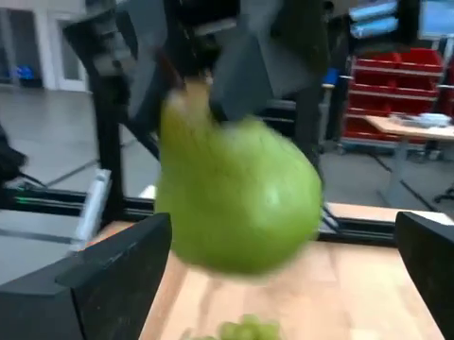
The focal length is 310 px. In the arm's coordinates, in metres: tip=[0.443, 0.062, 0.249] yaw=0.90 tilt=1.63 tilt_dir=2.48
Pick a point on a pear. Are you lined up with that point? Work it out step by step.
Pear: at (237, 193)
Spot straight below the gripper: (282, 223)
Offset right in the picture ≈ -0.017 m
Offset up in the picture ≈ 0.003 m
Picture right, in the arm's axes = (cos(yaw), sin(yaw)) = (cos(0.90), sin(0.90)) = (0.622, 0.783)
Picture up, in the arm's axes = (-sin(yaw), cos(yaw)) = (-0.783, 0.622)
Move = offset right × picture right + offset up × picture up = -0.017 × (0.622, 0.783) + 0.003 × (-0.783, 0.622) = (-0.013, -0.011) m
Goal = tip + move = (0.443, 0.062) + (-0.013, -0.011) = (0.430, 0.051) m
Length of the move = √((-0.013)² + (-0.011)²) = 0.017 m
Lined up (within 0.02 m)? 0.017 < 0.02, so yes
